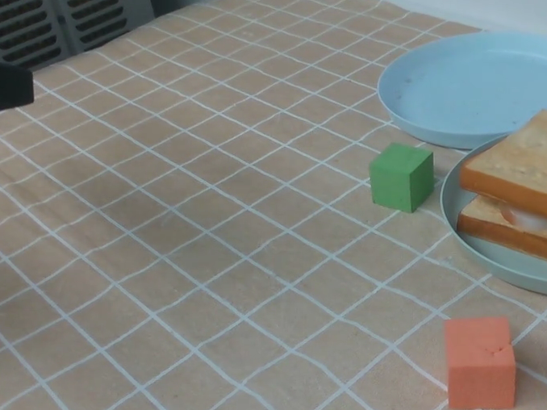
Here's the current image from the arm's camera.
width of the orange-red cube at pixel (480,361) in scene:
0.035 meters
